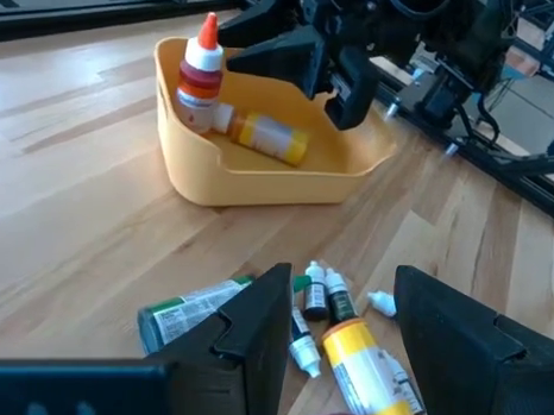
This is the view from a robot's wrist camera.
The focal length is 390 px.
[request] To land on the red-capped bottle, should the yellow tray at (221, 174) move up or down on screen?
[1] up
[2] down
[reply] [1] up
[request] Does the gripper undershoot the red-capped bottle with its fingertips when it advances 31 centimeters in its pointing direction?
[1] Yes
[2] No
[reply] [2] No
[request] Is 8 centimeters forward too short, in the sense that the gripper's fingertips would stop short of the yellow tray at (221, 174)?
[1] Yes
[2] No
[reply] [1] Yes
